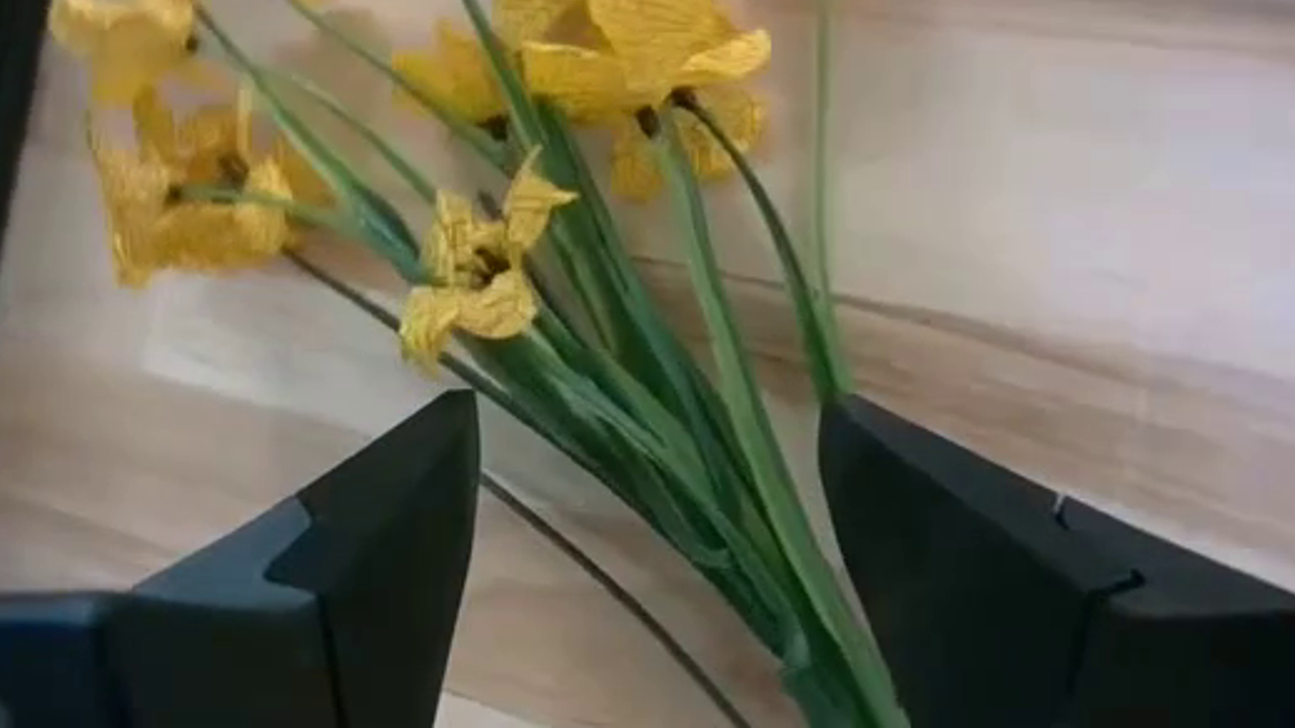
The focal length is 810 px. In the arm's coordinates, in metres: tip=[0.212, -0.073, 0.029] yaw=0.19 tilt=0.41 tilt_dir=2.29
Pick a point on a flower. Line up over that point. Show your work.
Flower: pixel (480, 302)
Spot straight below the gripper: (656, 424)
Gap right in the picture: about -0.023 m
Gap up in the picture: about 0.018 m
Picture right, in the arm's axes = (cos(yaw), sin(yaw)) = (cos(0.19), sin(0.19)) = (0.982, 0.189)
Picture up, in the arm's axes = (-sin(yaw), cos(yaw)) = (-0.189, 0.982)
Move = gap right * picture right + gap up * picture up = -0.023 * (0.982, 0.189) + 0.018 * (-0.189, 0.982) = (-0.026, 0.013) m
Target = tip + move = (0.212, -0.073) + (-0.026, 0.013) = (0.186, -0.060) m
Length of the move = sqrt((-0.026)^2 + 0.013^2) = 0.029 m
Already lined up (within 0.02 m)? 0.029 >= 0.02, so no
